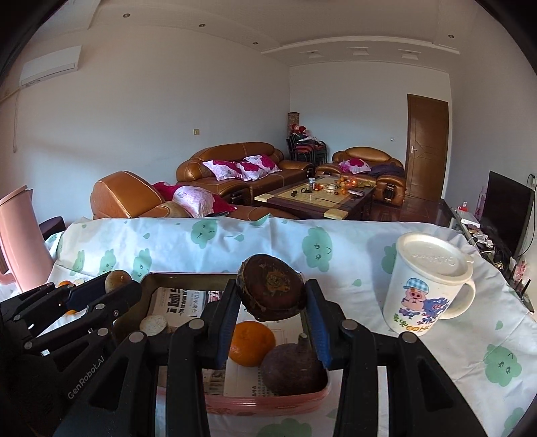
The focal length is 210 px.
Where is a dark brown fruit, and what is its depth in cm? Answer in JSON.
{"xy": [271, 288], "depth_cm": 10.6}
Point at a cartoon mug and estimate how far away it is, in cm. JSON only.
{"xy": [431, 273], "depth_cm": 13.9}
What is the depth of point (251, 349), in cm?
15.6
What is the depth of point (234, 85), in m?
2.760
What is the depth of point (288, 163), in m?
3.458
